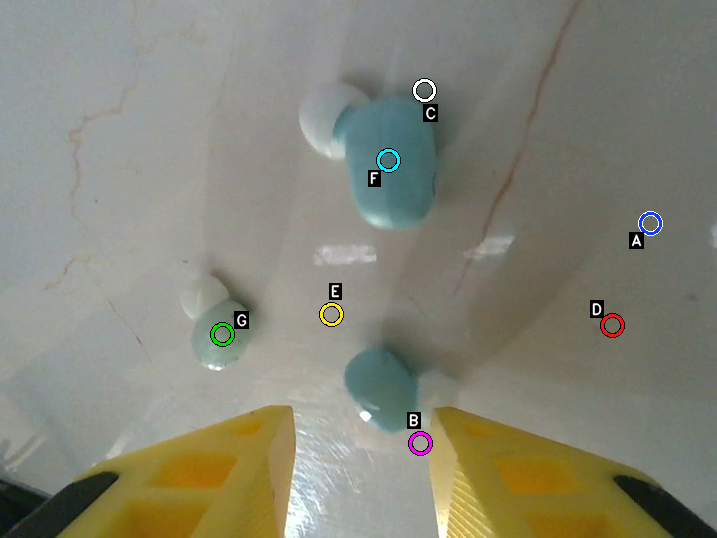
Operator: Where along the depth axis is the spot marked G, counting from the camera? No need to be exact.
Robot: around 0.11 m
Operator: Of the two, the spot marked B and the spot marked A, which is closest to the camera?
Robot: the spot marked A
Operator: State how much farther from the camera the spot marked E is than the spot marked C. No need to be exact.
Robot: around 0.04 m
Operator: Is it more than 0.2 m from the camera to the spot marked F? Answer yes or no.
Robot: no
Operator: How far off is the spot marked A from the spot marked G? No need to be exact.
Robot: around 0.10 m
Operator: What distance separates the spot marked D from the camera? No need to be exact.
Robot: around 0.08 m
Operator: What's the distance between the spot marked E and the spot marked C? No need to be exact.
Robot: around 0.06 m
